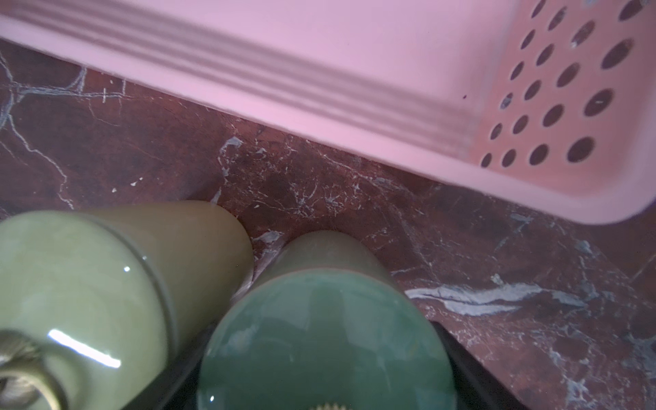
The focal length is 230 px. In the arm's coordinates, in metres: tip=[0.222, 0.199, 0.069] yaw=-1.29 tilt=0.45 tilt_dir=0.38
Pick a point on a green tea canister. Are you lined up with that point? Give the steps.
Green tea canister: pixel (320, 340)
Where the gripper would land: (323, 333)
Offset right in the picture ≈ 0.000 m
Offset up in the picture ≈ 0.016 m (measured parallel to the ground, though from here the point appears below the landing spot)
Picture right, in the arm's axes = (cos(yaw), sin(yaw)) = (cos(-1.29), sin(-1.29)) = (0.277, -0.961)
Picture up, in the arm's axes = (-sin(yaw), cos(yaw)) = (0.961, 0.277)
Move = offset right · picture right + offset up · picture up = 0.000 · (0.277, -0.961) + 0.016 · (0.961, 0.277) = (0.015, 0.004) m
Goal = tip + move = (0.222, 0.199) + (0.015, 0.004) = (0.237, 0.203) m
Length of the move = √(0.015² + 0.004²) = 0.016 m
Lined up (within 0.02 m)? 0.016 < 0.02, so yes
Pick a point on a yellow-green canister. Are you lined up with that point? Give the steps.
Yellow-green canister: pixel (106, 283)
Where the gripper would land: (323, 333)
Offset right in the picture ≈ -0.064 m
Offset up in the picture ≈ 0.028 m
Picture right, in the arm's axes = (cos(yaw), sin(yaw)) = (cos(-1.29), sin(-1.29)) = (0.277, -0.961)
Picture up, in the arm's axes = (-sin(yaw), cos(yaw)) = (0.961, 0.277)
Move = offset right · picture right + offset up · picture up = -0.064 · (0.277, -0.961) + 0.028 · (0.961, 0.277) = (0.009, 0.069) m
Goal = tip + move = (0.222, 0.199) + (0.009, 0.069) = (0.231, 0.268) m
Length of the move = √(0.009² + 0.069²) = 0.070 m
Lined up (within 0.02 m)? 0.070 ≥ 0.02, so no
